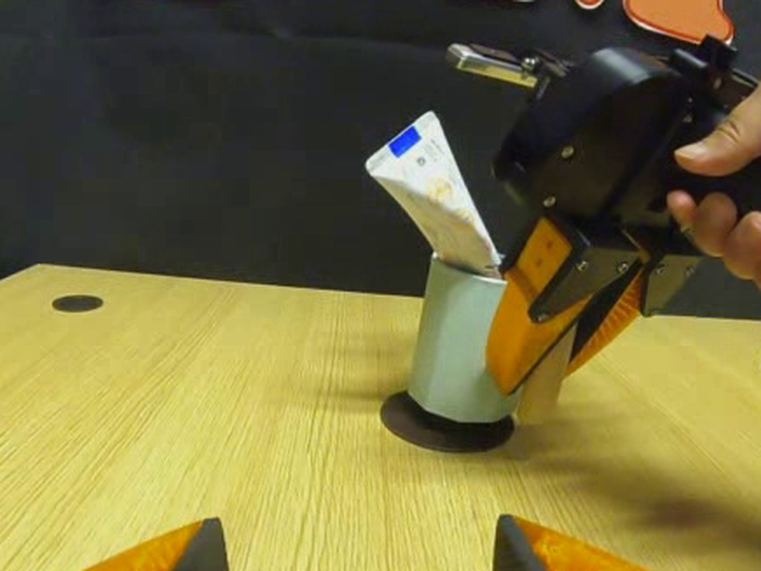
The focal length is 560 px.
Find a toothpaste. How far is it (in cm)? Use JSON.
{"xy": [431, 192], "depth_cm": 30.2}
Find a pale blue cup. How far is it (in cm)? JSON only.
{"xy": [454, 353], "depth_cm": 34.7}
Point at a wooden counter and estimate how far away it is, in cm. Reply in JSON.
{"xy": [222, 451], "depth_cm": 33.1}
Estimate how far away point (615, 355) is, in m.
0.56
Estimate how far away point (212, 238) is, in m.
0.68
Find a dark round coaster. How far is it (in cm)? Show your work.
Position in the image: (445, 428)
Opposite edges: (381, 412), (505, 443)
Span in the image = √((505 − 381)² + (443 − 412)²) = 128 px
Physical span ≈ 9.3 cm
Depth = focal length × physical span / span in the image = 560 × 9.3 / 128 = 40.7 cm
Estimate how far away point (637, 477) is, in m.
0.33
